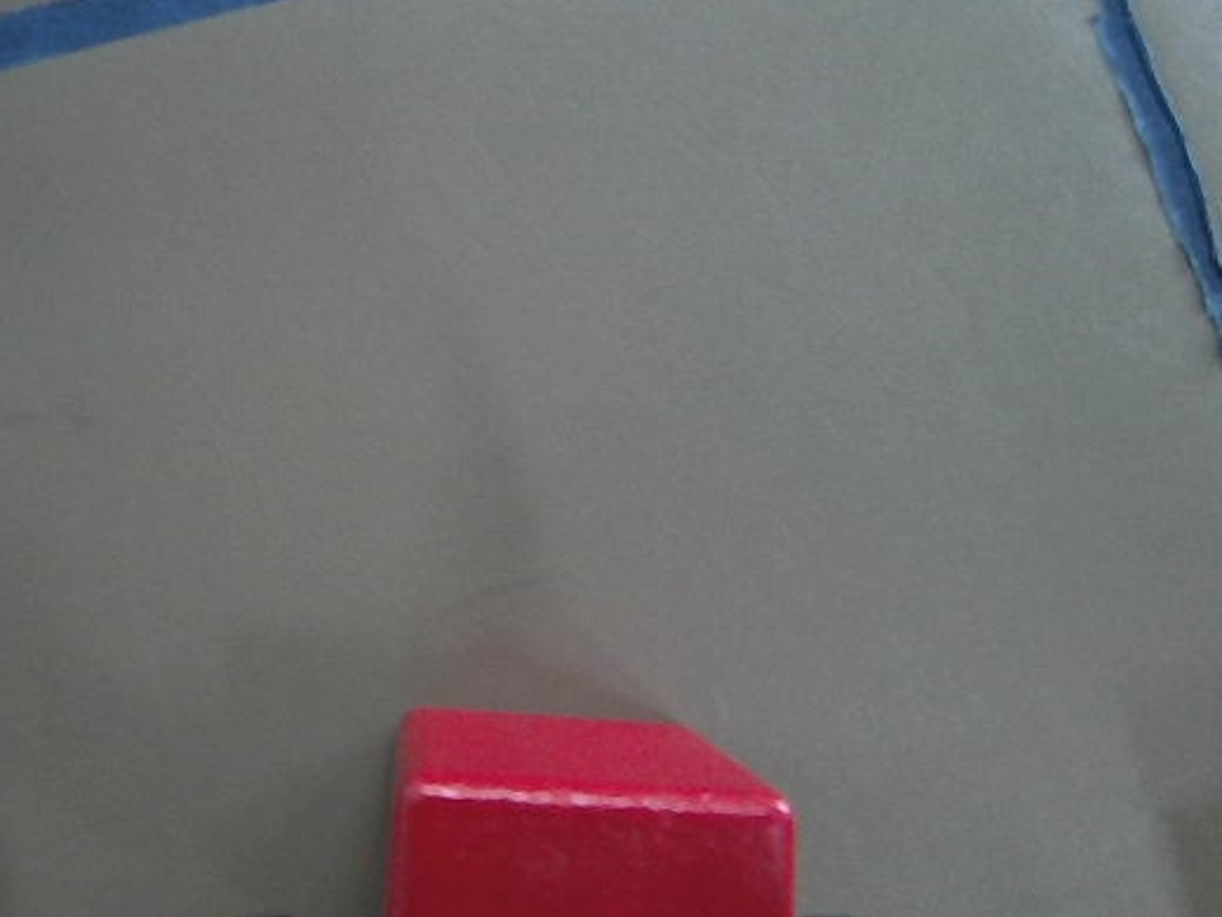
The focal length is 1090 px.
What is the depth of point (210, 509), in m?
0.182
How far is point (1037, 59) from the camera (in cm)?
20.3
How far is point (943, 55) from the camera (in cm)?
20.2
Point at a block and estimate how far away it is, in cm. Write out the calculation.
Position in the image: (534, 824)
Opposite edges: (393, 819), (790, 819)
Size in the image = 790 - 393 = 397 px
True size ~ 5.0 cm
Depth = focal length * true size / size in the image = 1090 * 5.0 / 397 = 13.7 cm
